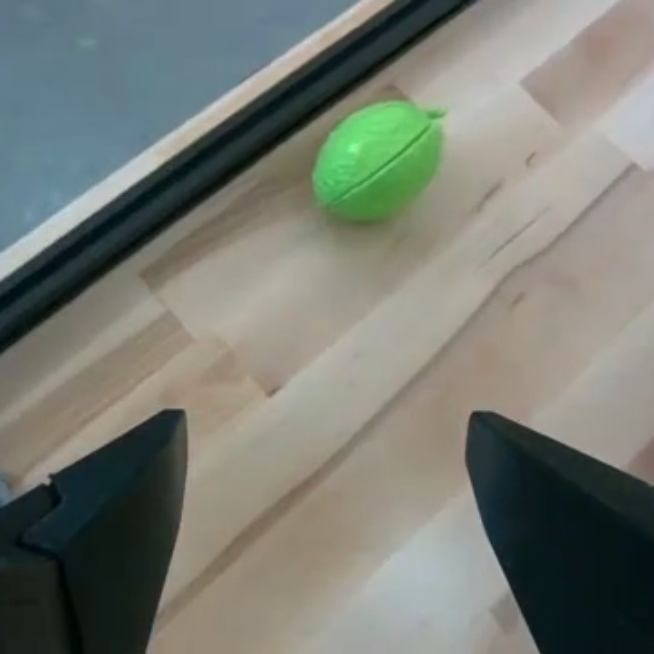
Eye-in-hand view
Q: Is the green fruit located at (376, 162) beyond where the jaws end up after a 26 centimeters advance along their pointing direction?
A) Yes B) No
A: B
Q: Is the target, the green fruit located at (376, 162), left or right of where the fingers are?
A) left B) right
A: B
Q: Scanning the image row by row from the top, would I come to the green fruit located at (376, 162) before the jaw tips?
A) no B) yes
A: B
